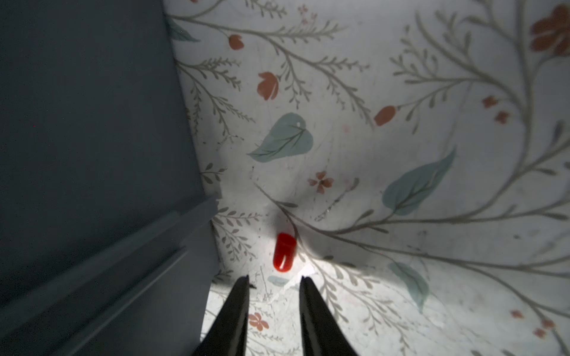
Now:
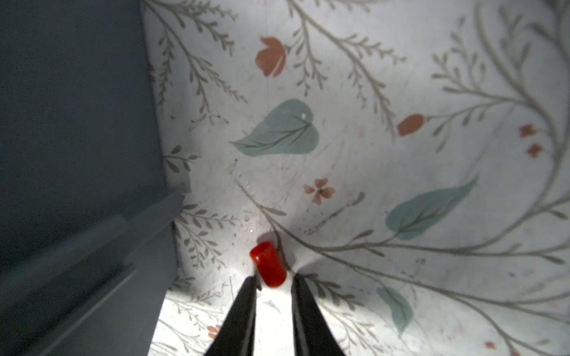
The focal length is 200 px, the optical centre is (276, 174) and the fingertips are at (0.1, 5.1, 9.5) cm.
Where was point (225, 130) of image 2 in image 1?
[242, 145]
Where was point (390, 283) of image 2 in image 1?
[399, 257]
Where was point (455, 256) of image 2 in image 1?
[455, 225]
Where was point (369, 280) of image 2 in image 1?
[379, 257]
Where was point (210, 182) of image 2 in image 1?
[235, 188]
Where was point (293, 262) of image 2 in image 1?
[310, 247]
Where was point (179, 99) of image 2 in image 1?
[207, 128]
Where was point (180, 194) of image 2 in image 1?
[215, 200]
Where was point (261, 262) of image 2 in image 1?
[283, 250]
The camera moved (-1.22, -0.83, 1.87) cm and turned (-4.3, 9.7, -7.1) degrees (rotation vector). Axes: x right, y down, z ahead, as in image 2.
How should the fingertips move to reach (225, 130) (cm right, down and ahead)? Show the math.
Same point in image 1: (242, 145)
Lens distortion: small
Without the rotation = (242, 145) rotated by (4.3, -9.7, 7.1) degrees = (210, 121)
Shift in x = 210 - 225 = -15 px
Pixels from centre = 210 - 276 = -66 px
Depth = (focal length * move right - pixels from centre * move ahead) / shift = (200 * (-1.22) - (-66) * 1.87) / (-15) = (-244 - (-123.42)) / (-15) = -120.58 / (-15) = 8.0 cm
Right of the camera = (x - centre x) * depth / focal length = (225 - 276) * 8.0 / 200 = -2.0 cm
Down from the camera = (y - centre y) * depth / focal length = (130 - 174) * 8.0 / 200 = -1.8 cm
Offset = (right, down, depth) - fingertips = (-2.0, -1.8, 8.0) - (0.1, 5.1, 9.5) = (-2.1, -6.9, -1.5) cm
If I closed now, would that point be between the fingertips? no
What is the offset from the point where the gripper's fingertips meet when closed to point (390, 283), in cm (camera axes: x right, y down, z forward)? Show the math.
Same point in image 1: (399, 257)
Lens distortion: small
Without the rotation = (399, 257) rotated by (4.3, -9.7, 7.1) degrees = (345, 245)
Shift in x = 345 - 390 = -45 px
Pixels from centre = 345 - 276 = 69 px
Depth = (focal length * move right - pixels from centre * move ahead) / shift = (200 * (-1.22) - 69 * 1.87) / (-45) = (-244 - 129.03) / (-45) = -373.03 / (-45) = 8.3 cm
Right of the camera ≈ 4.7 cm
Down from the camera ≈ 4.2 cm
Offset = (right, down, depth) - fingertips = (4.7, 4.2, 8.3) - (0.1, 5.1, 9.5) = (4.6, -0.9, -1.2) cm
If I closed now, would that point be between the fingertips? maybe
